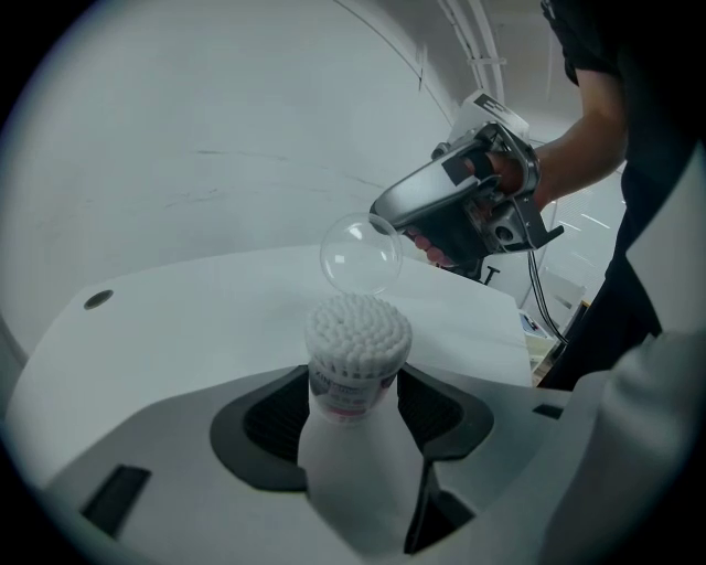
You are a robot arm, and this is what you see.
the surface at (397, 150) distance to camera (mm): 898
the surface at (269, 263) to the surface at (235, 324) dist (mm): 210
direct distance the surface at (206, 256)–the surface at (204, 259) (mm): 218
